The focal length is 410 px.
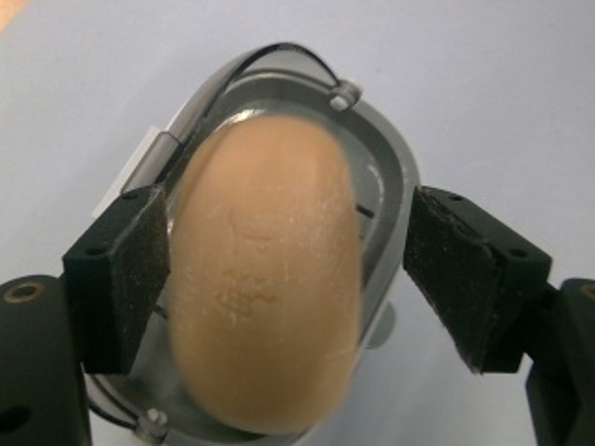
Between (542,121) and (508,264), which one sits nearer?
(508,264)

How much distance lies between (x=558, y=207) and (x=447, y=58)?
3.40 inches

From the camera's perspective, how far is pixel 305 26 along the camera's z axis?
196mm

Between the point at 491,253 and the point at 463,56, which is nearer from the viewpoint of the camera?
the point at 491,253

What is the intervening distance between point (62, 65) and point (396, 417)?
21.4 cm

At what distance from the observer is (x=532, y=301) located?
0.076 metres

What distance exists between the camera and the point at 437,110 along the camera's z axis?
195 mm

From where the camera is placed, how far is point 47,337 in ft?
0.188

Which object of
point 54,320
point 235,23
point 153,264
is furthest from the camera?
point 235,23

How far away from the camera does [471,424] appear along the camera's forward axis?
17.2 centimetres

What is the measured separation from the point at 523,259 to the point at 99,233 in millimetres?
78

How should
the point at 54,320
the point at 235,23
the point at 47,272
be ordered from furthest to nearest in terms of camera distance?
1. the point at 235,23
2. the point at 47,272
3. the point at 54,320

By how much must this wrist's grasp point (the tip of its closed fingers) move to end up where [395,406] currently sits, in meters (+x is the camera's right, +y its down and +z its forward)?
(0.044, 0.080, 0.061)

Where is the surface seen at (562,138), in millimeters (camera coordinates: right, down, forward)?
(124, -40, 201)

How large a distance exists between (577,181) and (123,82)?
0.215 m

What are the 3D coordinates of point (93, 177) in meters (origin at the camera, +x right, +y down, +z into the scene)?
(-0.090, -0.020, 0.171)

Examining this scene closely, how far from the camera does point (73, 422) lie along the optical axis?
1.76 inches

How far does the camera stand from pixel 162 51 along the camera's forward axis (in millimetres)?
185

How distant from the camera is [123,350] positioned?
0.238 ft

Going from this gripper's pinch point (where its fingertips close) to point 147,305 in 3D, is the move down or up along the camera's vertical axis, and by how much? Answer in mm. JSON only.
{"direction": "down", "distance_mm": 22}

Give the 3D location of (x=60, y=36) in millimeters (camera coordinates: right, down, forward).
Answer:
(-112, -88, 181)

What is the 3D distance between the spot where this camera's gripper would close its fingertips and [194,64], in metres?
0.114

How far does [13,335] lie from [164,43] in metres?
0.166

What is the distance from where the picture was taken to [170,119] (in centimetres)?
18.0

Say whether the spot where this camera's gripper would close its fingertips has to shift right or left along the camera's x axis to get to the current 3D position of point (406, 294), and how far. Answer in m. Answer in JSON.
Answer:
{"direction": "right", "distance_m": 0.051}

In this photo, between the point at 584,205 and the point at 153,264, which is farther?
the point at 584,205

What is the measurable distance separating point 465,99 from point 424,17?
0.046m
